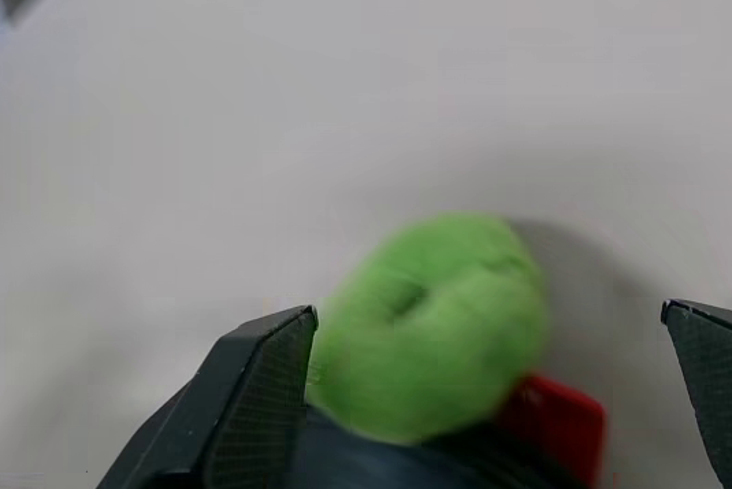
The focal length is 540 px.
Q: Ignore everything else; how wide is the fuzzy green ball near (431, 323) in inches? Leave out the unit.
A: 2.2
Q: How much distance separates the camera from the fuzzy green ball near (431, 323) in inches? Leave out the unit.
A: 4.1
